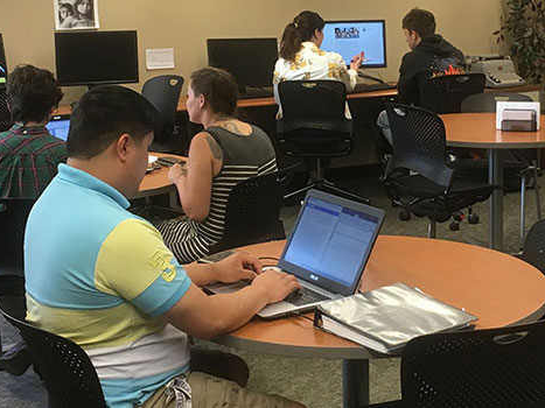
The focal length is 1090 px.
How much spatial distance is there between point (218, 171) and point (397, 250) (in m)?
0.95

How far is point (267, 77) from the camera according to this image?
282 inches

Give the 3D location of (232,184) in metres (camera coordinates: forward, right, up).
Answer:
(3.64, -0.13, 0.06)

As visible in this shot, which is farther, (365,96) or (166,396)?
(365,96)

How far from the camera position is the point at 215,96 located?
12.3 ft

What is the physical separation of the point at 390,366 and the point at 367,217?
1614 mm

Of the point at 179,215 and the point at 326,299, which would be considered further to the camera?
the point at 179,215

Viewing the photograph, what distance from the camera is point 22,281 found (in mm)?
3578

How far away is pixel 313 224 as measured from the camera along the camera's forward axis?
2581 millimetres

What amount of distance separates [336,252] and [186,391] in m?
0.47

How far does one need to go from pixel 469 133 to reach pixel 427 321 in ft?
9.23

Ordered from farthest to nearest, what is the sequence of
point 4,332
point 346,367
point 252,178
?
point 4,332 → point 252,178 → point 346,367

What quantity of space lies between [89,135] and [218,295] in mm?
421

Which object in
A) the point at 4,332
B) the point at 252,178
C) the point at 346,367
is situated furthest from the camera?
the point at 4,332

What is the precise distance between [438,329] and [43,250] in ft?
2.65

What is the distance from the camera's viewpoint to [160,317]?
223 centimetres

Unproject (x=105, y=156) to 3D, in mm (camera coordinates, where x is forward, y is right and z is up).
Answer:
(2268, -342, 97)

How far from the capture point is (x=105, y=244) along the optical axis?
2.14 metres

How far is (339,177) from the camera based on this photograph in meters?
7.73

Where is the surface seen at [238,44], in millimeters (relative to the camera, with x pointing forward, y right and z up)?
(7060, -216, 1026)

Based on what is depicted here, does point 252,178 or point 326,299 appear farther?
point 252,178

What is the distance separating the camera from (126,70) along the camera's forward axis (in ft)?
22.2

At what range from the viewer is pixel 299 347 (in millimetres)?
2172
